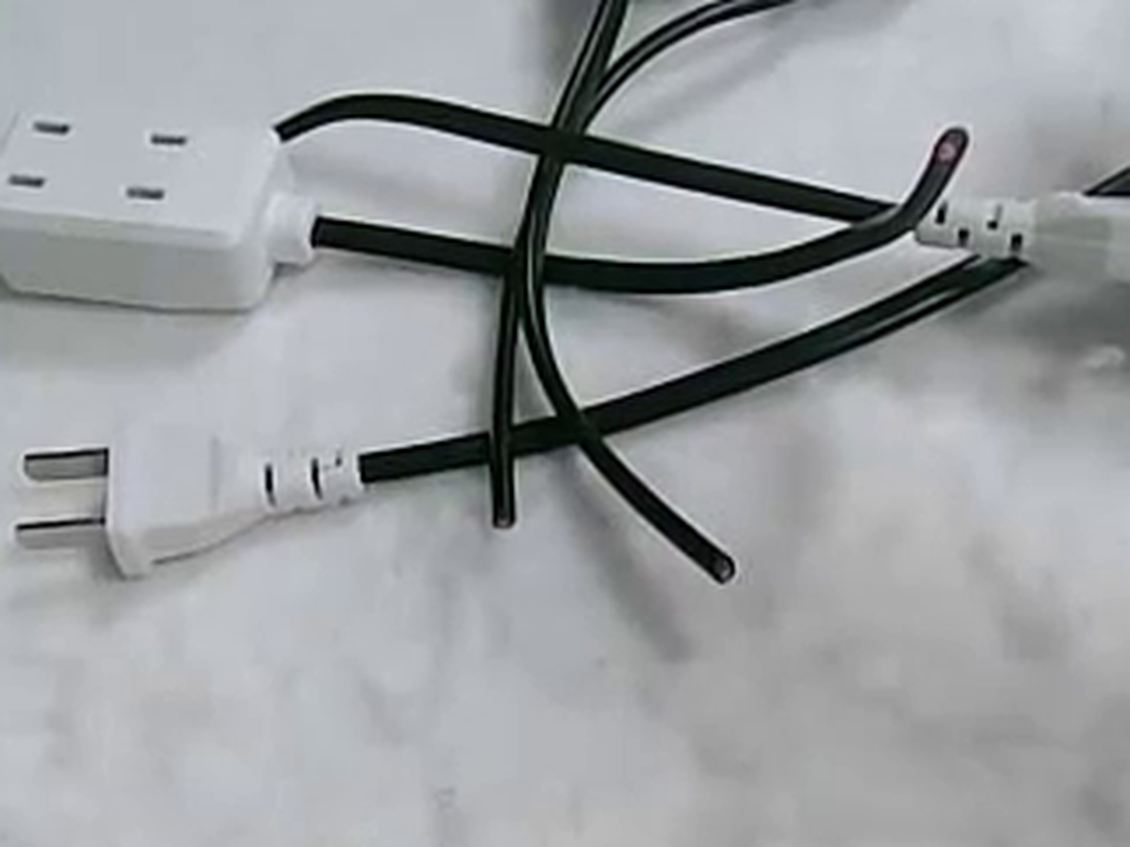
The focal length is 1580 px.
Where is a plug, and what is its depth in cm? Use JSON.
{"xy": [96, 208], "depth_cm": 25.6}
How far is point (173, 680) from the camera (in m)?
0.232
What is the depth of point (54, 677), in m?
0.236
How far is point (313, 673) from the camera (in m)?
0.227
